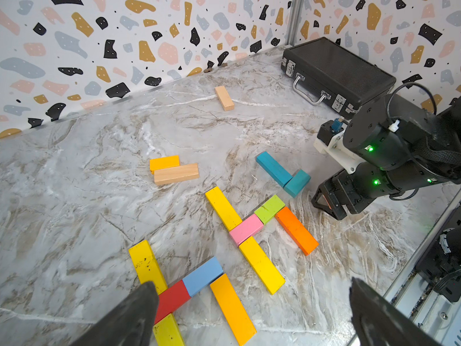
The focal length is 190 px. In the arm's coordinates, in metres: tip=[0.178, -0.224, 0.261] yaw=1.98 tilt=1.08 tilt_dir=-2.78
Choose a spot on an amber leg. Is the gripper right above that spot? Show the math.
Amber leg: at (232, 308)
Going straight down, the gripper lands at: (237, 313)
Gap right in the picture ≈ -0.008 m
Gap up in the picture ≈ 0.006 m
Picture right, in the arm's axes = (cos(yaw), sin(yaw)) = (cos(1.98), sin(1.98)) = (-0.398, 0.917)
Picture up, in the arm's axes = (-sin(yaw), cos(yaw)) = (-0.917, -0.398)
Move = gap right * picture right + gap up * picture up = -0.008 * (-0.398, 0.917) + 0.006 * (-0.917, -0.398) = (-0.002, -0.010) m
Goal = tip + move = (0.178, -0.224) + (-0.002, -0.010) = (0.176, -0.234) m
Distance to move = sqrt((-0.002)^2 + (-0.010)^2) = 0.010 m
Lined up (within 0.02 m)? 0.010 < 0.02, so yes
